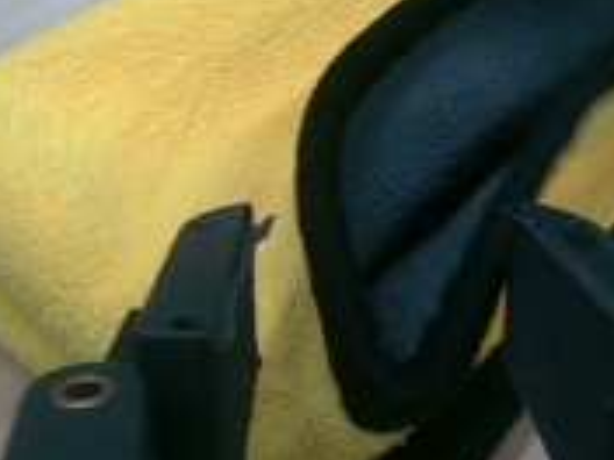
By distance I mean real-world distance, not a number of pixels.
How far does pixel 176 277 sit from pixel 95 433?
2.3 centimetres

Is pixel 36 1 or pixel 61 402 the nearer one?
pixel 61 402

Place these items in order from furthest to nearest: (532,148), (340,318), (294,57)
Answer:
(294,57)
(532,148)
(340,318)

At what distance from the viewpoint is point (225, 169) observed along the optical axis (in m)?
0.160

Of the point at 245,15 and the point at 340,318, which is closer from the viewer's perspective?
the point at 340,318

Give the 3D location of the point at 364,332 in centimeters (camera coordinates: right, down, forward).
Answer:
(0.8, 1.5, 10.8)

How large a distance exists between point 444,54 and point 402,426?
78mm

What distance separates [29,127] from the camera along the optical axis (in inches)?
6.15

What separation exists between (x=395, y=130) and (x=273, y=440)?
0.069 metres

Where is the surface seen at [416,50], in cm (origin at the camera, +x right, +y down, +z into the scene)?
(2.2, -3.7, 15.4)

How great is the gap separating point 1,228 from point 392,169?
76mm

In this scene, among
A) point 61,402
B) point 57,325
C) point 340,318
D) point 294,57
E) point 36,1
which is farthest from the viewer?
point 36,1

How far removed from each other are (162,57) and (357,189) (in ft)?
0.205

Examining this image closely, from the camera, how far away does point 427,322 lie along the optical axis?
132 millimetres

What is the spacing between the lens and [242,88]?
17.5cm

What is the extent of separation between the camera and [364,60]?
5.69 inches

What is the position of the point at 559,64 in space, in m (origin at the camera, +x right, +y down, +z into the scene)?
(0.057, -0.037, 0.170)

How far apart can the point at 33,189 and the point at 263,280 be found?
54 mm

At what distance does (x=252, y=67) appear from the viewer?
0.589ft

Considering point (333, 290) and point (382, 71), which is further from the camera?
point (382, 71)

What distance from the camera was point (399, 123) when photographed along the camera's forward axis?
0.150 m

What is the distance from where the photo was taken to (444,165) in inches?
5.99

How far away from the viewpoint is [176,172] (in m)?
0.158
